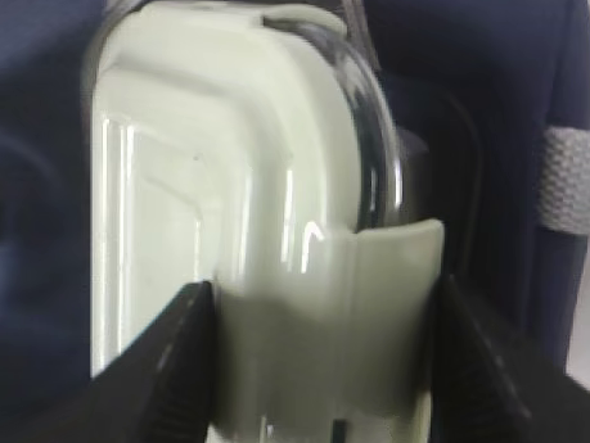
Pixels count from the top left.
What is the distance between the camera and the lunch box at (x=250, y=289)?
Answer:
10.1 cm.
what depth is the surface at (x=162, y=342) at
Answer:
9.3 cm.
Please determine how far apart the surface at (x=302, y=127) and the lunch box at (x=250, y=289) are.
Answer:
2.7 cm.
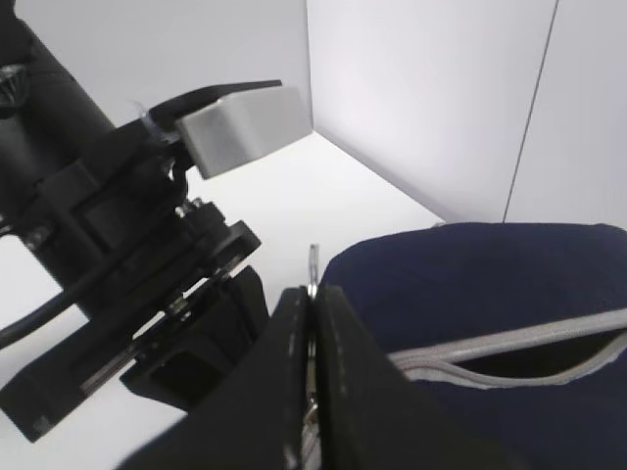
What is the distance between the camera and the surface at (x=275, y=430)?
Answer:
6.3 cm.
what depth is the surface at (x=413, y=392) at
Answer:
7.5 cm.
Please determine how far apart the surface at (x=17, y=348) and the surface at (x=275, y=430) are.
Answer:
55.4 cm.
